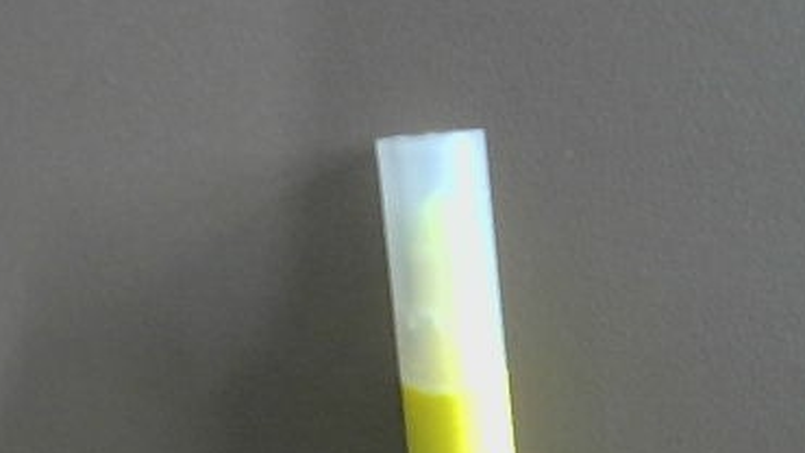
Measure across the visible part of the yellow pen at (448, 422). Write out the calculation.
True size ≈ 1.5 cm
Edge pixels: (407, 427), (509, 417)
Size in the image = sqrt((509 - 407)^2 + (427 - 417)^2) = 102 px
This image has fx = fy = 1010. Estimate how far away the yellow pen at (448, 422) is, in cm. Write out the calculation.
Depth = focal length * true size / size in the image = 1010 * 1.5 / 102 = 14.9 cm
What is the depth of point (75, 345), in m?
0.153
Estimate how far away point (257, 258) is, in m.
0.152
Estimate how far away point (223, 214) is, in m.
0.152
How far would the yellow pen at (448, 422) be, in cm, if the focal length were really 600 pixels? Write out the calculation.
Depth = focal length * true size / size in the image = 600 * 1.5 / 102 = 8.8 cm
